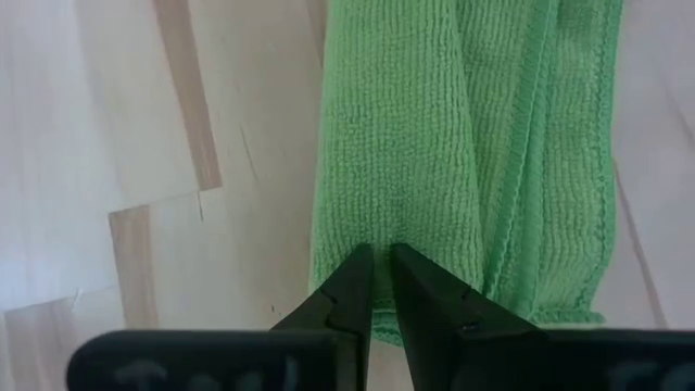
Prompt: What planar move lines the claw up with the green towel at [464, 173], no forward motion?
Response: right: 2.4 cm / up: 2.6 cm

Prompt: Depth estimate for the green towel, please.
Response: roughly 10.5 cm

